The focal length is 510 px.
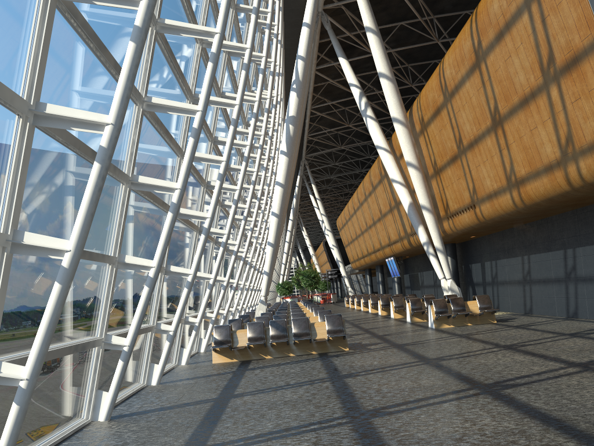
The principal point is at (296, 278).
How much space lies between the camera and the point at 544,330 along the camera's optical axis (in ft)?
41.0

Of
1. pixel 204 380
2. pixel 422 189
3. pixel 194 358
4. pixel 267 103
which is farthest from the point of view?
pixel 422 189

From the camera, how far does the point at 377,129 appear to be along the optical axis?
885 inches

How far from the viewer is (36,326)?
5198 millimetres

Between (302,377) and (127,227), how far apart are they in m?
3.87

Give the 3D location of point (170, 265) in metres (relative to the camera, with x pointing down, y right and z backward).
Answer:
(-0.27, -2.59, -10.43)

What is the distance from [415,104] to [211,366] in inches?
490

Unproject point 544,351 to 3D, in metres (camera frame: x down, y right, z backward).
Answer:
(1.32, 4.49, -9.25)

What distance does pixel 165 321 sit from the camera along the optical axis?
35.3 ft

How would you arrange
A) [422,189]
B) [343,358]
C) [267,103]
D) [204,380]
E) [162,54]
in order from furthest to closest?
[422,189]
[267,103]
[343,358]
[204,380]
[162,54]

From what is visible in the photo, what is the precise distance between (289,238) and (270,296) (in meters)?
9.20

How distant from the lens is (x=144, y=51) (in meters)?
7.05

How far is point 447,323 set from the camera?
15.5 m

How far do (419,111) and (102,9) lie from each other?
14483 mm

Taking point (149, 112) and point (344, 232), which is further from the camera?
point (344, 232)

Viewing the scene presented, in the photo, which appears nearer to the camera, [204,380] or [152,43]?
[152,43]

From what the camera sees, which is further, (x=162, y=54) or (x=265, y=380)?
(x=265, y=380)

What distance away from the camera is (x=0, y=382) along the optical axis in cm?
432

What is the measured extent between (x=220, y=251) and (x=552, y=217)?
9.99 metres

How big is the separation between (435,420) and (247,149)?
8.88 metres

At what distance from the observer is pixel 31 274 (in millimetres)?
4934

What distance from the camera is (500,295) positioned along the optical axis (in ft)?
64.3

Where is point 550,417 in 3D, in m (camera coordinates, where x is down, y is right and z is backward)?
(1.39, 2.55, -5.15)
